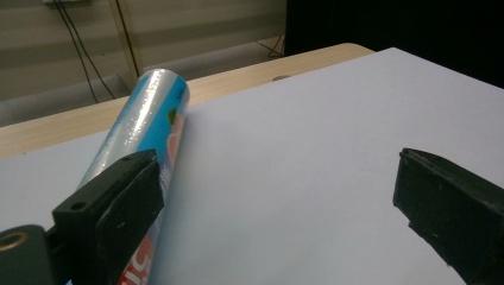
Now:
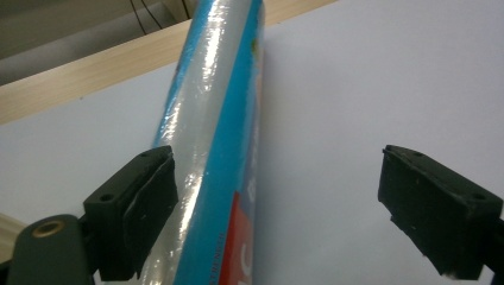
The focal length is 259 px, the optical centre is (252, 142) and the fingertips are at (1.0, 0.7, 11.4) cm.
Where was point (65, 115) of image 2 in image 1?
[5, 168]
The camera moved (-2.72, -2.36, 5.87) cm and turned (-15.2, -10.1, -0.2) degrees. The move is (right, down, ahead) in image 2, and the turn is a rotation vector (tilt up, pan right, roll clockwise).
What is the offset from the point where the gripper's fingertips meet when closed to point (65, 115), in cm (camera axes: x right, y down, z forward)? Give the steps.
Same point in image 1: (5, 168)
Lens distortion: small
Corrected for the turn = (5, 168) rotated by (15.2, 10.1, 0.2) degrees = (79, 99)
Shift in y = 99 - 115 = -16 px
Pixels from centre = 99 - 142 = -43 px
Depth = (focal length * move down - pixels from centre * move ahead) / shift = (259 * (-2.36) - (-43) * 5.87) / (-16) = (-611.24 - (-252.41)) / (-16) = -358.83 / (-16) = 22.4 cm
Right of the camera = (x - centre x) * depth / focal length = (65 - 252) * 22.4 / 259 = -16.2 cm
Down from the camera = (y - centre y) * depth / focal length = (115 - 142) * 22.4 / 259 = -2.3 cm
From the fingertips = (right, down, depth) - fingertips = (-16.2, -2.3, 22.4) - (1.0, 0.7, 11.4) = (-17.2, -3.0, 11.0) cm
Between the fingers? no
